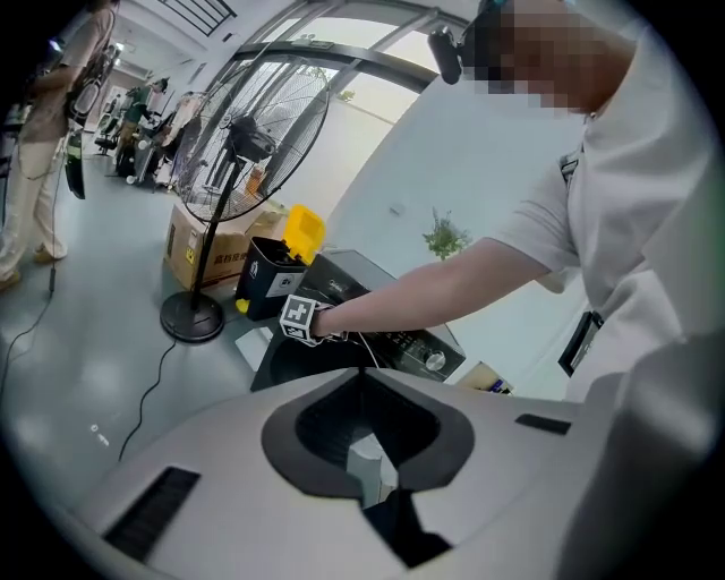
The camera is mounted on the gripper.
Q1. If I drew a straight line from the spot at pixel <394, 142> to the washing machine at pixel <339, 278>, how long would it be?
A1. 1.179 meters.

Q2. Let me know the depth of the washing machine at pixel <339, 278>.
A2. 0.484 meters.

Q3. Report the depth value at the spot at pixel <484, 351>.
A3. 1.161 meters.

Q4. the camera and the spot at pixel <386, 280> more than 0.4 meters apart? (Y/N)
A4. Y.

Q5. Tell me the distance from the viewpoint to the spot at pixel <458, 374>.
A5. 1.237 meters.

